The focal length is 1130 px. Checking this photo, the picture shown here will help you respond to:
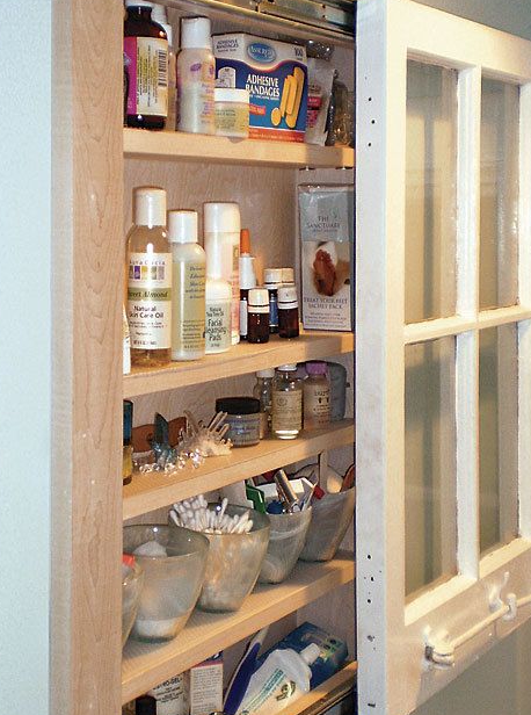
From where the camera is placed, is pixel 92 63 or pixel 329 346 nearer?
pixel 92 63

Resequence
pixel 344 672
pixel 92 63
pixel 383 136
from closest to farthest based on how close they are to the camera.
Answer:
1. pixel 92 63
2. pixel 383 136
3. pixel 344 672

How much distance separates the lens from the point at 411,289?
150 centimetres

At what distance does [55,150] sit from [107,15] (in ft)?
0.46

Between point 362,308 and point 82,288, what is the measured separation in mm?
430

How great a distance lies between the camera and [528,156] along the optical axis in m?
1.81

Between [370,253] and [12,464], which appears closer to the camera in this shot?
[12,464]

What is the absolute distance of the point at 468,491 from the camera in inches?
64.9

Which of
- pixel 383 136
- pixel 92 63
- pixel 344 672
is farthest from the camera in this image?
pixel 344 672

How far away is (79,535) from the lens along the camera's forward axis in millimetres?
1106

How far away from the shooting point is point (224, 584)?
1.39m

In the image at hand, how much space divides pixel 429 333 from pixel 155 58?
52 centimetres

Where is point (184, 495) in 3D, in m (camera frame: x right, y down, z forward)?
(-0.09, 0.16, 1.28)

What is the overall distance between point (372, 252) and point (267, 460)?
0.29m

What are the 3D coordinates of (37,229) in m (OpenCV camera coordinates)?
(-0.22, -0.12, 1.10)

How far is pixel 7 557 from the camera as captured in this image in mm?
1119

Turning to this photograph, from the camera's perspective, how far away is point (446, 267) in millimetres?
1617

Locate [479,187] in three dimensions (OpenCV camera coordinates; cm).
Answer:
(31, -25, 165)

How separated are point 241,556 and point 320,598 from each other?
15.4 inches

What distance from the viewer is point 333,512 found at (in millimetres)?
1610

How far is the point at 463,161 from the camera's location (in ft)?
5.29

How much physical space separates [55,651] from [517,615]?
929 mm

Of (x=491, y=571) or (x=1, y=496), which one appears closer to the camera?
(x=1, y=496)
